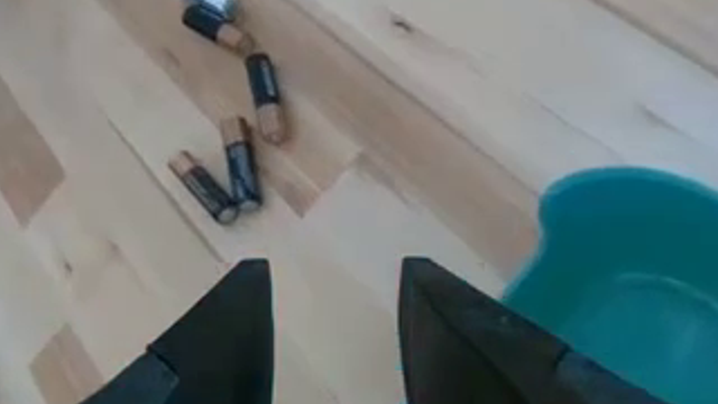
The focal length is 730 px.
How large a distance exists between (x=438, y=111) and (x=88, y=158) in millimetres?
218

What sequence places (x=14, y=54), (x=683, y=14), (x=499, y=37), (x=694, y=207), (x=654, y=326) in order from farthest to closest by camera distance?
(x=14, y=54) > (x=499, y=37) > (x=683, y=14) > (x=654, y=326) > (x=694, y=207)

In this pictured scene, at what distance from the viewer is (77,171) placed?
426 mm

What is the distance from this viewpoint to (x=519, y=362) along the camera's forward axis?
7.5cm

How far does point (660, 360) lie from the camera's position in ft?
0.916

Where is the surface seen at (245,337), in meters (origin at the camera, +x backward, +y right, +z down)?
(-0.078, -0.012, 0.015)

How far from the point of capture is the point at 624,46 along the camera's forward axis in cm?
31.5

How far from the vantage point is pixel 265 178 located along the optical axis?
1.213 feet

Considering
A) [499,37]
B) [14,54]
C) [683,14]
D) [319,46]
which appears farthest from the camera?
[14,54]

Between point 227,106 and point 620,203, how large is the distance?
0.733 ft

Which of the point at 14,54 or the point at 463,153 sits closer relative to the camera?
the point at 463,153

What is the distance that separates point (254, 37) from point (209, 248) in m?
0.119

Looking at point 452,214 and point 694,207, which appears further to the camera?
point 452,214

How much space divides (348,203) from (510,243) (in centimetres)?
7.7

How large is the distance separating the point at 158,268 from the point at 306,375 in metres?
0.106

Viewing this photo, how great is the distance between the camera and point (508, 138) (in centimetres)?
32.5

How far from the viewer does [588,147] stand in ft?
1.018

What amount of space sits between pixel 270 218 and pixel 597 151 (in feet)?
0.503

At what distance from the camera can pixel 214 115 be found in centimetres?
39.3

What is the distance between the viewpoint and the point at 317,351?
0.335 metres

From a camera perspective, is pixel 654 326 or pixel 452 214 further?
pixel 452 214

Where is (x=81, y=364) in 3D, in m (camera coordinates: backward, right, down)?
(-0.389, -0.153, 0.090)

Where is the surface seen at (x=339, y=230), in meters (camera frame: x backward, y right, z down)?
(-0.346, -0.010, 0.013)
